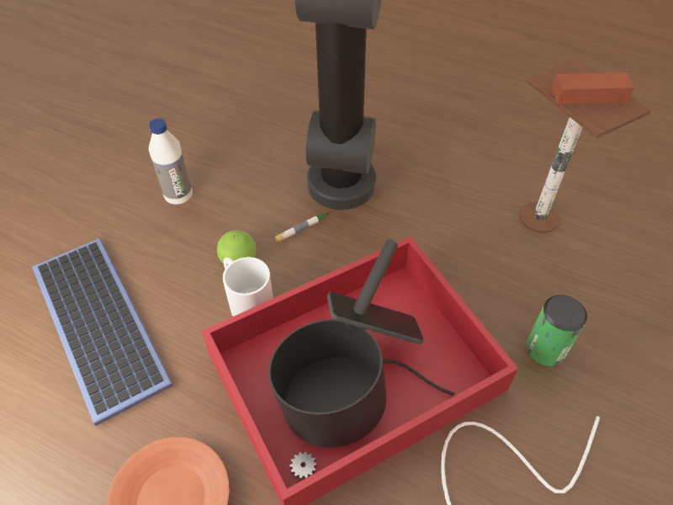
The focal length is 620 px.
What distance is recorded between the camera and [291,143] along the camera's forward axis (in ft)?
4.51

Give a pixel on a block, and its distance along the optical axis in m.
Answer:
(592, 87), 0.960 m

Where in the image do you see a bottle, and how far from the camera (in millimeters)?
[169, 163], 1178 millimeters

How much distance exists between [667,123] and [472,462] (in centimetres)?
94.5

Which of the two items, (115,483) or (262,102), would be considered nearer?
(115,483)

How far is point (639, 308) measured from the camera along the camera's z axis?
1104 mm

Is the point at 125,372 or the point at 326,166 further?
the point at 326,166

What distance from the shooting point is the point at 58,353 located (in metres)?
1.05

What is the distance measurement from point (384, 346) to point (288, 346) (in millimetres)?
177

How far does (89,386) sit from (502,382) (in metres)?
0.66

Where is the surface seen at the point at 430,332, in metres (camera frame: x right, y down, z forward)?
(0.162, 0.139, 1.072)

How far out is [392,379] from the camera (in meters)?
1.02

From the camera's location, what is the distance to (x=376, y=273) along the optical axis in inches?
39.73

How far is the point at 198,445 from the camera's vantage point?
93.4 cm

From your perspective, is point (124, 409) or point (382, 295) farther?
point (382, 295)

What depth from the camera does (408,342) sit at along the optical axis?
106.0 cm

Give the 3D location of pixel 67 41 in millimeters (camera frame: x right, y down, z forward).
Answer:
(-702, -550, 1619)

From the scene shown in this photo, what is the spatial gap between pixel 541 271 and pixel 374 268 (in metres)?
0.35

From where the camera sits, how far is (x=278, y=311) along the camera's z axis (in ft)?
3.44

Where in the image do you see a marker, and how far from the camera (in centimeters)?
(299, 227), 120.8 centimeters
